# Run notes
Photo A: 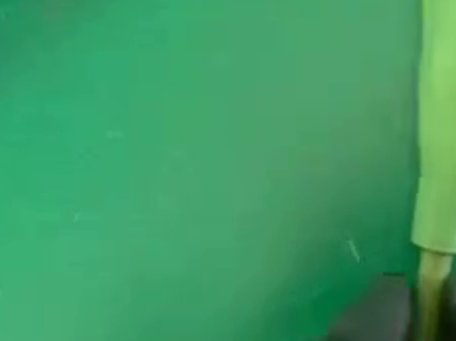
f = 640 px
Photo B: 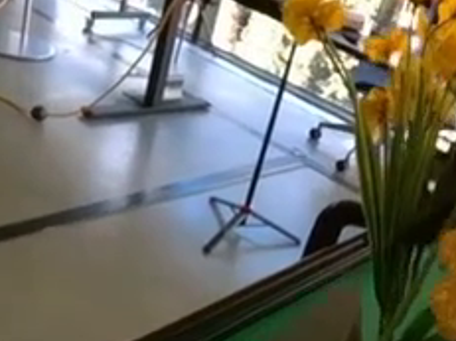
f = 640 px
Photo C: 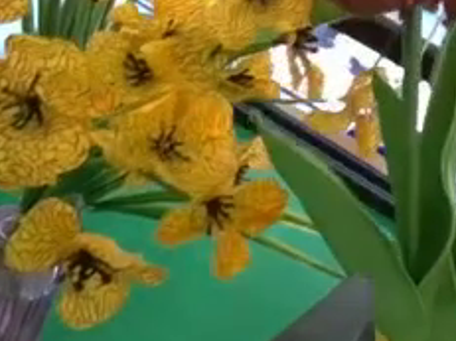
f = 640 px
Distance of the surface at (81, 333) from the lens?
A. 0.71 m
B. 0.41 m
B
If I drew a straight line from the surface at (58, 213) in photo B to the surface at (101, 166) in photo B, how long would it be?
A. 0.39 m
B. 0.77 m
A
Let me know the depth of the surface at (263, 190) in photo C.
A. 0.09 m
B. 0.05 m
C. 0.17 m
C
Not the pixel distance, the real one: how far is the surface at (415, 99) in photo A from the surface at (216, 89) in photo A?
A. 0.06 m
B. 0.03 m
B
